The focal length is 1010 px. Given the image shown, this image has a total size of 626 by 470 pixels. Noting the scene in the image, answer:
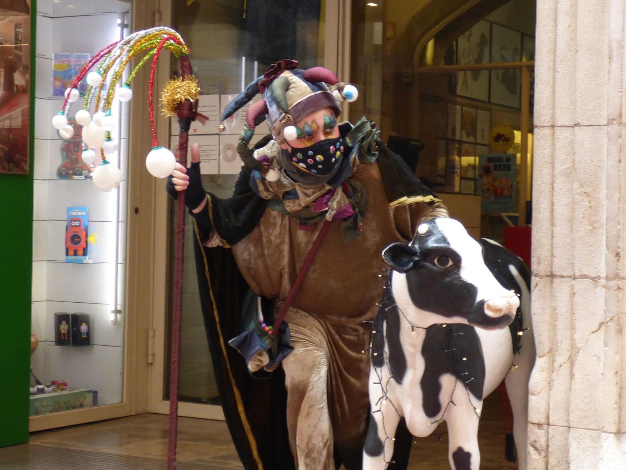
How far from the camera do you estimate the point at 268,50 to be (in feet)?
22.8

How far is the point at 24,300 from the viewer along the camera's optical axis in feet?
20.0

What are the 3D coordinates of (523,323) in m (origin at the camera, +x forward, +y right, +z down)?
(3.87, 0.81, 0.34)

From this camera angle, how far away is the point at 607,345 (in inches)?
134

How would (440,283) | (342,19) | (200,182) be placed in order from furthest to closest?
(342,19), (200,182), (440,283)

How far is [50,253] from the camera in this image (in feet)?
22.6

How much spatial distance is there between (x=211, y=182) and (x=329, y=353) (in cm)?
314

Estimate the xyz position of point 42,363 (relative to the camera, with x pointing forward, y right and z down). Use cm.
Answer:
(684, -184, 87)

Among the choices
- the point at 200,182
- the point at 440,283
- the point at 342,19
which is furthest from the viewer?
the point at 342,19

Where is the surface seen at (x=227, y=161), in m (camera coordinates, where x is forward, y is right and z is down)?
(6.99, -0.60, -0.51)

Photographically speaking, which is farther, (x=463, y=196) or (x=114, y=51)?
(x=463, y=196)

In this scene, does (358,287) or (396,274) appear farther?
(358,287)

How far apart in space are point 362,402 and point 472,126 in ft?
12.2

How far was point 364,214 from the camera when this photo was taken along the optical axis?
4.12 metres

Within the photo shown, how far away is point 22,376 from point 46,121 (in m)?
1.79

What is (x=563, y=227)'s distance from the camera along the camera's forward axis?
3476 millimetres

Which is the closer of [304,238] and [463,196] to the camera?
[304,238]

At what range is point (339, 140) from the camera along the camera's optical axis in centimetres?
390

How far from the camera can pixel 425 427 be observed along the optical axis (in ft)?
11.4

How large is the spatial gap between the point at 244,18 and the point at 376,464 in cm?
423

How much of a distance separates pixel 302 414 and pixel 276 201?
872 mm

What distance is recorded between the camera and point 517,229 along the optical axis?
6.96 metres

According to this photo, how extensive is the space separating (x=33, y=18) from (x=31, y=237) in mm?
1326
